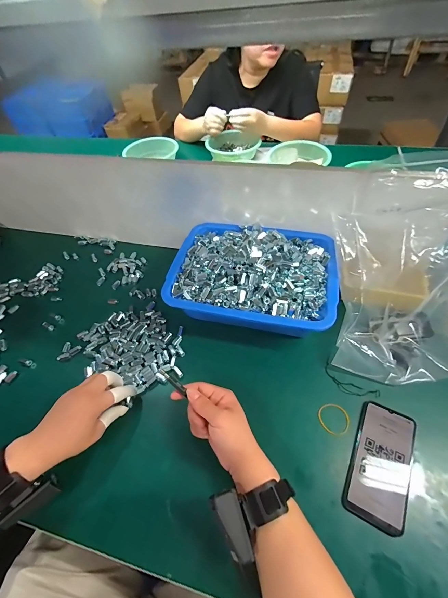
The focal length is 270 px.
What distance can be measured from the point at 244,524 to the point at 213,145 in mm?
1079

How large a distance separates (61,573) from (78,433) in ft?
0.85

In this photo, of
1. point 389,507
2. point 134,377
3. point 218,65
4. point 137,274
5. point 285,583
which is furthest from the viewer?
point 218,65

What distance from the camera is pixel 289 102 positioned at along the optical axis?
1022mm

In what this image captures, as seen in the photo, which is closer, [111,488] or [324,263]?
[111,488]

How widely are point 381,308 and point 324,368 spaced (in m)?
0.15

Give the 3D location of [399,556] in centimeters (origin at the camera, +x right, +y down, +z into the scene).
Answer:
(21.3, 31.1, 32.6)

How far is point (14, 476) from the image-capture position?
32.9 centimetres

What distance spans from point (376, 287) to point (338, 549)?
39.1cm

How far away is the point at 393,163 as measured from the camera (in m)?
0.45

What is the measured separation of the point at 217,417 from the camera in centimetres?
35.3

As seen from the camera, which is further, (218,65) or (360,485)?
(218,65)

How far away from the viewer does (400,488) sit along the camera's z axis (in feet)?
1.19

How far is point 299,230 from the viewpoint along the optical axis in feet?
1.87

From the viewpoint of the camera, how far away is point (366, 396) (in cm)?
44.3

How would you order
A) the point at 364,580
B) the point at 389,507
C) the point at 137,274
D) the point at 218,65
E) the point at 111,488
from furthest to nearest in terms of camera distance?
the point at 218,65, the point at 137,274, the point at 111,488, the point at 389,507, the point at 364,580

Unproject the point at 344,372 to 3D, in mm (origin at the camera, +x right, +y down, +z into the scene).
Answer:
(210, 129, 471)

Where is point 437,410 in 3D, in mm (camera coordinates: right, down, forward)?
(331, 172, 418)

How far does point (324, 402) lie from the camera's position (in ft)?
1.45

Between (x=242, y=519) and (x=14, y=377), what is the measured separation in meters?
0.48

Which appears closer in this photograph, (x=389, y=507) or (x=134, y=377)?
(x=389, y=507)

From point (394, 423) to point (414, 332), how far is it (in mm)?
169

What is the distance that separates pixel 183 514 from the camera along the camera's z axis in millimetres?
366
